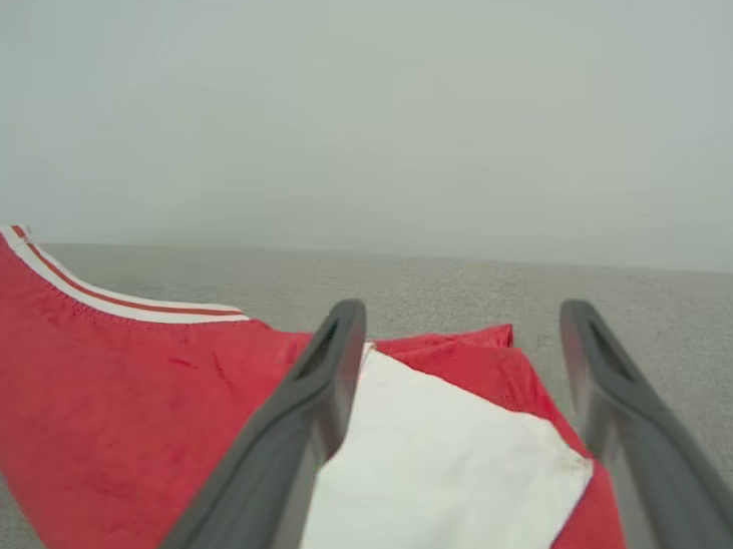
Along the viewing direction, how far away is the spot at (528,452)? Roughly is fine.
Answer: approximately 0.22 meters
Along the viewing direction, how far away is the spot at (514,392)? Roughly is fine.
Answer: approximately 0.25 meters
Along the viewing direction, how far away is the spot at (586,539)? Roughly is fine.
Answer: approximately 0.18 meters
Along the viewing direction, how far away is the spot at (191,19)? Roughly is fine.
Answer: approximately 0.60 meters
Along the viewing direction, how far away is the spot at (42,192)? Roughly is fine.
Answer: approximately 0.83 meters
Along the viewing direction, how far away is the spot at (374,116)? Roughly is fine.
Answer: approximately 0.57 meters
